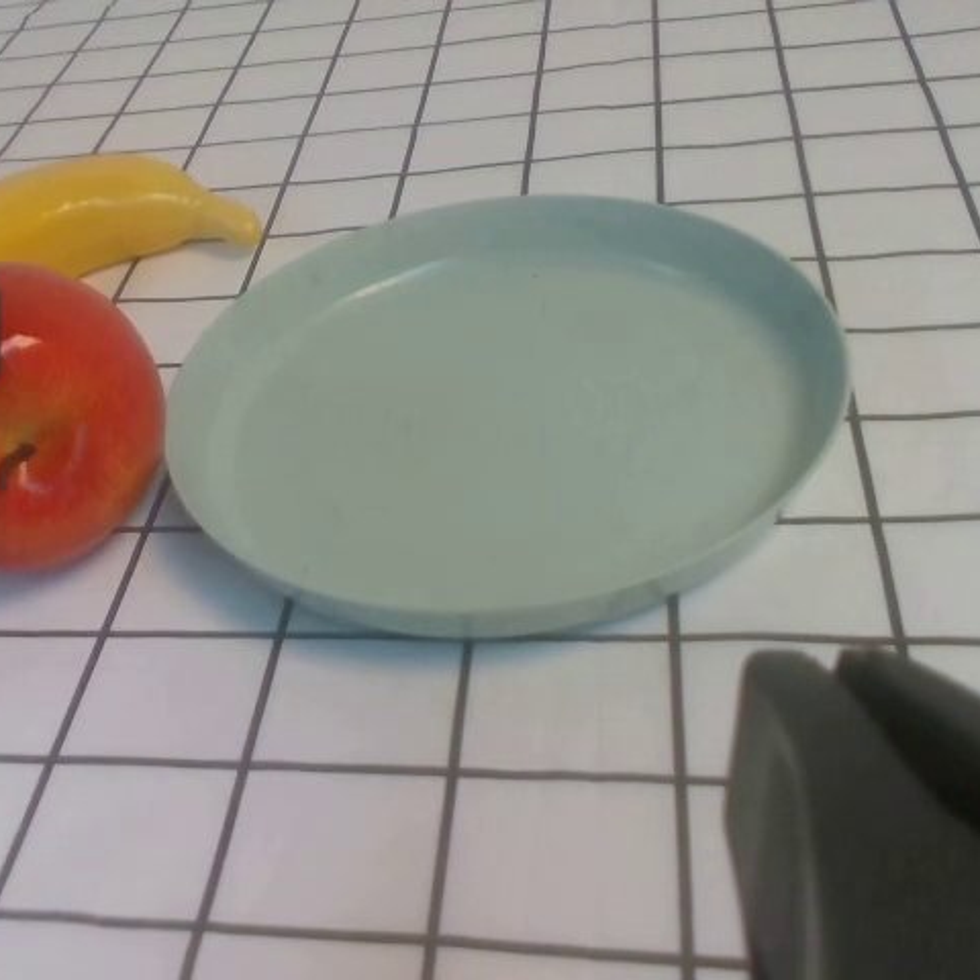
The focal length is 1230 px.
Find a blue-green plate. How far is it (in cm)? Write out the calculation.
Pixel: (529, 409)
Endpoints: (169, 440), (847, 394)
Size in pixels = √((847 − 169)² + (440 − 394)²) = 680 px
Physical size ≈ 18.7 cm
Depth = focal length × physical size ÷ size in pixels = 1230 × 18.7 ÷ 680 = 33.8 cm
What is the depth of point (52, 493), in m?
0.320
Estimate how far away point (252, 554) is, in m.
0.318
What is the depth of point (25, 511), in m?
0.319
